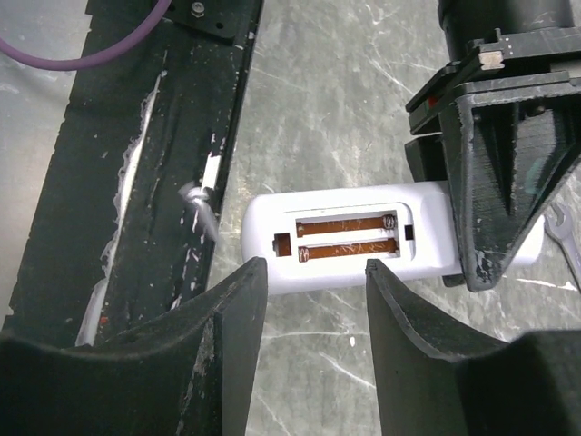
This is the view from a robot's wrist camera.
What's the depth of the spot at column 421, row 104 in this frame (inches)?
7.4
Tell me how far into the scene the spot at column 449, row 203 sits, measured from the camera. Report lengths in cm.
17.3
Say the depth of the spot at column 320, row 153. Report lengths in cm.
37.0
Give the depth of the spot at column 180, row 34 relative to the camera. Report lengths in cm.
34.4
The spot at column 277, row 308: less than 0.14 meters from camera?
no
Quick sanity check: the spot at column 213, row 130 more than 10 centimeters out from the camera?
yes
